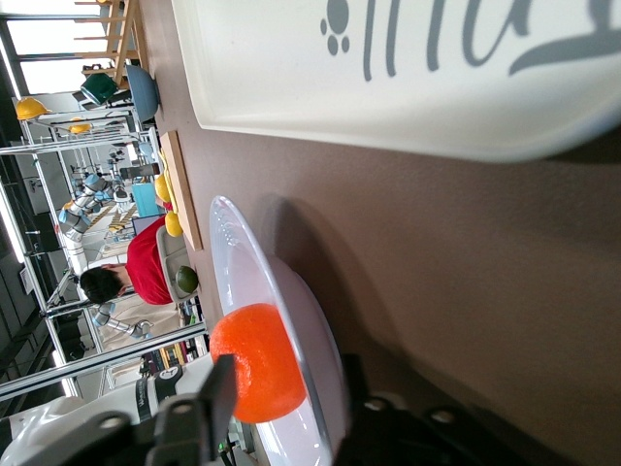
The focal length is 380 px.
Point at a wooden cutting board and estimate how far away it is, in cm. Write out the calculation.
Position in the image: (171, 148)
Edge pixels: (167, 132), (195, 250)
Size in the image = sqrt((195 - 167)^2 + (250 - 132)^2) = 121 px
Actual size: about 23.2 cm
Depth = focal length * actual size / size in the image = 380 * 23.2 / 121 = 72.9 cm
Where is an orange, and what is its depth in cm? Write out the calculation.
Position in the image: (250, 334)
Edge pixels: (236, 310), (276, 417)
Size in the image = sqrt((276 - 236)^2 + (417 - 310)^2) = 114 px
Actual size: about 6.4 cm
Depth = focal length * actual size / size in the image = 380 * 6.4 / 114 = 21.3 cm
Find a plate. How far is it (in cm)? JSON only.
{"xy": [307, 436], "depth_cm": 24.8}
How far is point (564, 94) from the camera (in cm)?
6.2
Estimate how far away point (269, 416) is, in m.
0.207
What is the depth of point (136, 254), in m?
1.847
